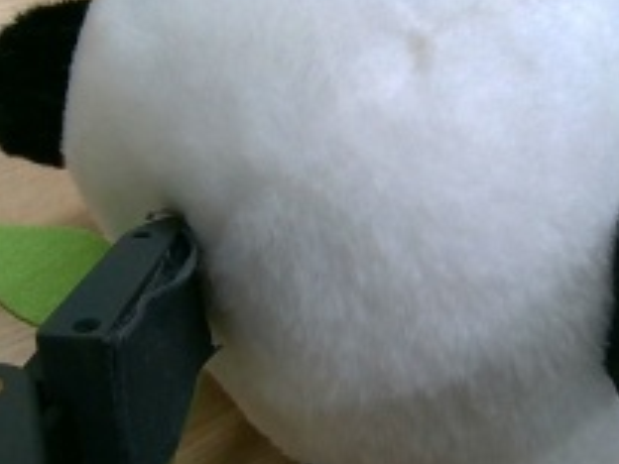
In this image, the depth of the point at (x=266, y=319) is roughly 92mm.
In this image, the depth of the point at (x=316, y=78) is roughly 95mm.
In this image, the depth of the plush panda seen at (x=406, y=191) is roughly 91mm.
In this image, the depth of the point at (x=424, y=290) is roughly 90mm.
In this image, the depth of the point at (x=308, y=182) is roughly 88mm.
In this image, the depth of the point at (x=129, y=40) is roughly 97mm.
